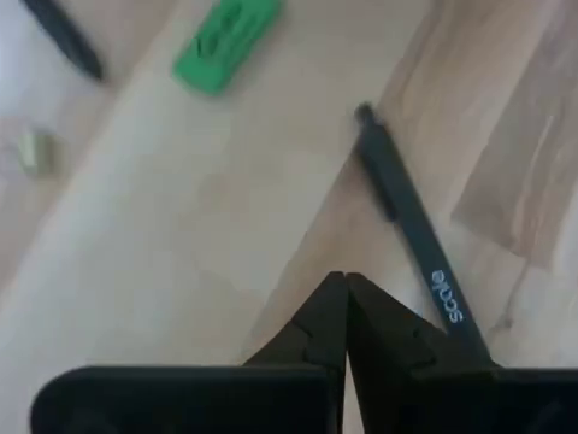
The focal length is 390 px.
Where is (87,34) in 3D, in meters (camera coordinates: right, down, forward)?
(-0.079, -0.072, 0.158)

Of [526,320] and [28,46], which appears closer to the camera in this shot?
[526,320]

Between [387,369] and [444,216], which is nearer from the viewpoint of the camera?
[387,369]

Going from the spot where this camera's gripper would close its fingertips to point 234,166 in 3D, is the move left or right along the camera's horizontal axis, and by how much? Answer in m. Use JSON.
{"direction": "left", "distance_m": 0.036}

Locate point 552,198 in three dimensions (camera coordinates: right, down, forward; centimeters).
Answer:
(9.9, -0.7, 14.2)

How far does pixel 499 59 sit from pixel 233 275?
0.132 m

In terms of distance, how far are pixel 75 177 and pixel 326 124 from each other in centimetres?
9.8

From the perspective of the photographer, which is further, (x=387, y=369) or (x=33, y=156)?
(x=33, y=156)

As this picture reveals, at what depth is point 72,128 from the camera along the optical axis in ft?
0.506

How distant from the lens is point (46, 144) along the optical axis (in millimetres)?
154

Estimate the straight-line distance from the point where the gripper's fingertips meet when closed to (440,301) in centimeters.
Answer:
4.8

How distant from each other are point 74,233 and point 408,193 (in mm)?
125

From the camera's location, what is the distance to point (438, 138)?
0.147 m

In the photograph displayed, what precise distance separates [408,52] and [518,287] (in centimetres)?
9.8

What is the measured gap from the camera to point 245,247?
0.146 metres

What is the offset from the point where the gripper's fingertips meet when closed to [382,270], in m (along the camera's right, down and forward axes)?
(0.018, 0.000, 0.034)

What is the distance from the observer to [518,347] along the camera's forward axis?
0.448ft

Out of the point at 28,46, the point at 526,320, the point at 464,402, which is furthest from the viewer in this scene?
the point at 28,46

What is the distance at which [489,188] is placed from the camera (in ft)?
0.471

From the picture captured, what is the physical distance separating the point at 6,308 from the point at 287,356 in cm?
13.5

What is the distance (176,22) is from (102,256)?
9.5cm

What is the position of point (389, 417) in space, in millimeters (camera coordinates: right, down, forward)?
(18, 35, 67)

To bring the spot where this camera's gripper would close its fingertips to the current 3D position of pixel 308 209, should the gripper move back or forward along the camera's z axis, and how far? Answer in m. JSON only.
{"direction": "forward", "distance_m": 0.038}

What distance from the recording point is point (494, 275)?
0.459ft

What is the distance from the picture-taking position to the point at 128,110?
15.4 cm

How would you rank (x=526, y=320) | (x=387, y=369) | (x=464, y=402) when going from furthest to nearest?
(x=526, y=320) > (x=387, y=369) > (x=464, y=402)

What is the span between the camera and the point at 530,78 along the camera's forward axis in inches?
5.80
